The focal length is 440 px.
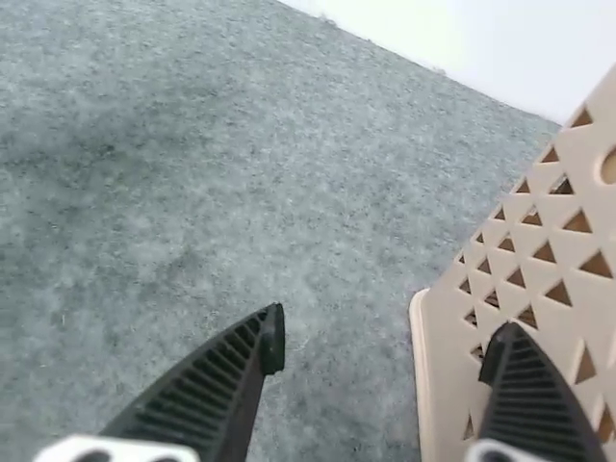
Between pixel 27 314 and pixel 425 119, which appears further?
pixel 425 119

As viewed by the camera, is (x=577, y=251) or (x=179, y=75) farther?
(x=179, y=75)

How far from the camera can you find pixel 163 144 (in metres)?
0.23

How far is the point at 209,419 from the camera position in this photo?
0.276 ft

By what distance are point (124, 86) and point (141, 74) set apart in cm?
1.4

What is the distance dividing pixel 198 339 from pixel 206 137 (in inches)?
4.49

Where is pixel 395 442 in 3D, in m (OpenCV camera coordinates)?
(0.036, 0.084, 0.173)

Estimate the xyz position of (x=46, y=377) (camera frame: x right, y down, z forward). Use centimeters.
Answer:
(-9.6, 5.6, 16.4)

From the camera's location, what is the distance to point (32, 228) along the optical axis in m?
0.20

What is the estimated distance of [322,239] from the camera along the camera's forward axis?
0.720 feet

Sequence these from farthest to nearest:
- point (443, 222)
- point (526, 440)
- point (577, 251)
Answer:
point (443, 222) → point (577, 251) → point (526, 440)

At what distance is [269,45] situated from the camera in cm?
29.9

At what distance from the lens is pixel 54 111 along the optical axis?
0.763ft

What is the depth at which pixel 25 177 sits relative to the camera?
208 millimetres

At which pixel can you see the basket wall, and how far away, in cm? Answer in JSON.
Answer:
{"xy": [526, 260], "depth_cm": 13.1}

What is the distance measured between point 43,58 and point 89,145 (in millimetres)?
74

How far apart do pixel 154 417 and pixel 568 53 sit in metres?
0.34

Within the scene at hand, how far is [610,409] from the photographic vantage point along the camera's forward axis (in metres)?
0.09
